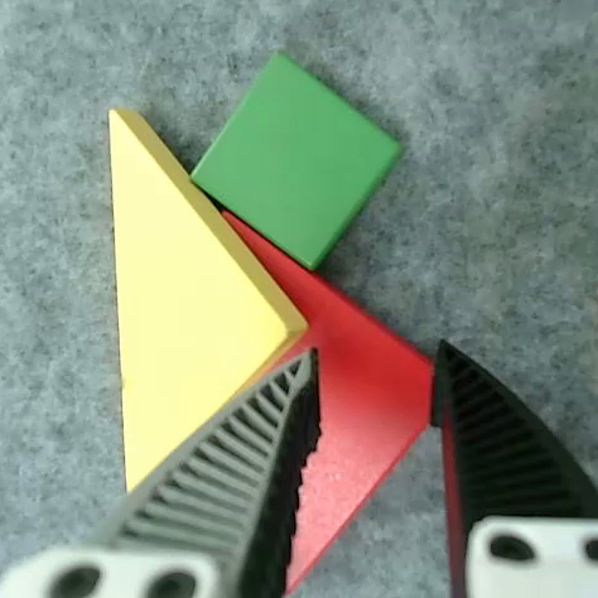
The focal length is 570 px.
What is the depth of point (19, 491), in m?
0.155
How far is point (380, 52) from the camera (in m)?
0.133
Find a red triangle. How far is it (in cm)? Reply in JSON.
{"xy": [355, 422], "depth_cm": 13.3}
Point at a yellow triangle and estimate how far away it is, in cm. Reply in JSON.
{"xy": [178, 295], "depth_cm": 12.9}
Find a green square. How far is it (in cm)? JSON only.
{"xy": [297, 159], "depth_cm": 12.8}
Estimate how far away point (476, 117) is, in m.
0.132
